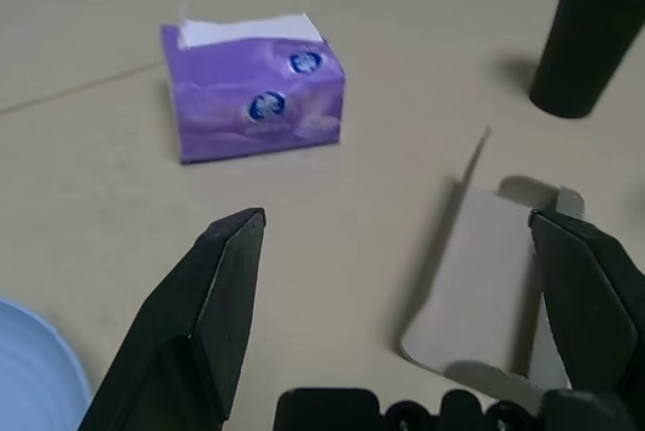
If the light blue plate seen at x=33, y=383 were pushed a little toward the left edge of the frame, would it get farther from the centre? Answer: Yes
Would the NumPy slice img[:, :img.shape[1] // 2] include the light blue plate seen at x=33, y=383? Answer: Yes
